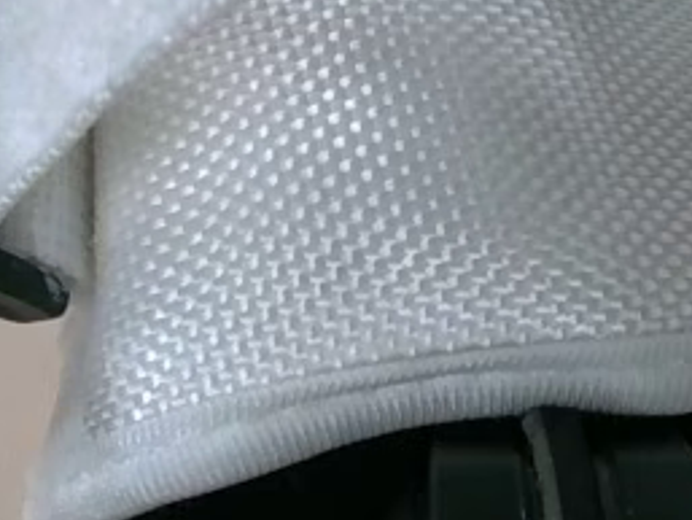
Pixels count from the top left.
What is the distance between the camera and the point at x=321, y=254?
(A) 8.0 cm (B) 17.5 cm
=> A
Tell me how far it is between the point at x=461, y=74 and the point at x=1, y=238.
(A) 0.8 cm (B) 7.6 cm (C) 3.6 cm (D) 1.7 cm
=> C
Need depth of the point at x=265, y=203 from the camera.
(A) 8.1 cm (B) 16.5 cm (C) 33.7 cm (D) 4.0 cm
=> A
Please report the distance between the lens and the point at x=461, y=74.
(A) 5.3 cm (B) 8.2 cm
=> B
